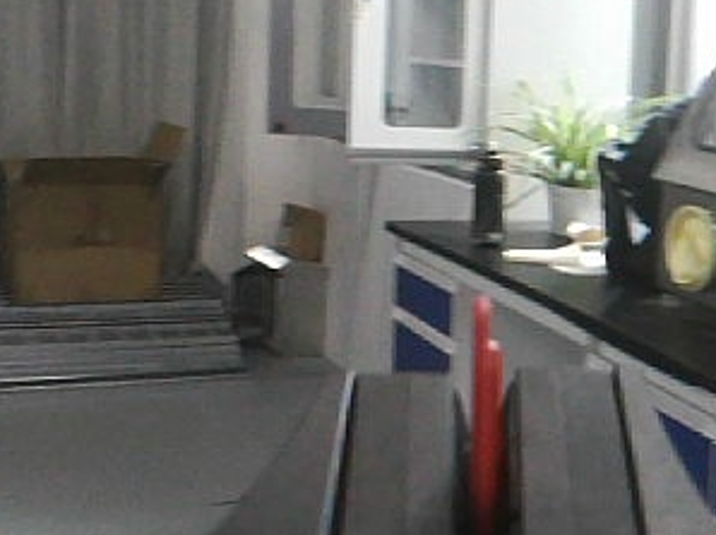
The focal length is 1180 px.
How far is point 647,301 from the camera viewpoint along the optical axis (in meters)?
2.175

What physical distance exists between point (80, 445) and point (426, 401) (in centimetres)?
353.2

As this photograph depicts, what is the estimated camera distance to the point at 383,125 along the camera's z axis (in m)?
3.030

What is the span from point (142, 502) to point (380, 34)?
4.325ft

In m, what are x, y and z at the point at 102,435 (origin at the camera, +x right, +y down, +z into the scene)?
(-0.729, 0.478, 3.593)

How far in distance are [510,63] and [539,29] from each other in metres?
0.125

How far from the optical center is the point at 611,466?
99 millimetres

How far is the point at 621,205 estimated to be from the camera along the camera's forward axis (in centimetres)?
235.1

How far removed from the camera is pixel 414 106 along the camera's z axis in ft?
10.031

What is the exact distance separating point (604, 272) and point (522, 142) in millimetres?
811

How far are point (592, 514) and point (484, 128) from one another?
10.079 feet

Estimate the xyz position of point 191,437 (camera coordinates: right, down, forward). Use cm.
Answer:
(-47.7, 49.0, 358.3)

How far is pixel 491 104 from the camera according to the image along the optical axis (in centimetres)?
311.1

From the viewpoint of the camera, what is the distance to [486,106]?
3.107 metres

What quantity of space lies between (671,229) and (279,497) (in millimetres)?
2057

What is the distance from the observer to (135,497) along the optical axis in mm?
3136

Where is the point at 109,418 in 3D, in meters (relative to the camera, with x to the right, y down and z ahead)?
(-0.740, 0.449, 3.746)

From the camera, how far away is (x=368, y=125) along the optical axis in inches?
118.66
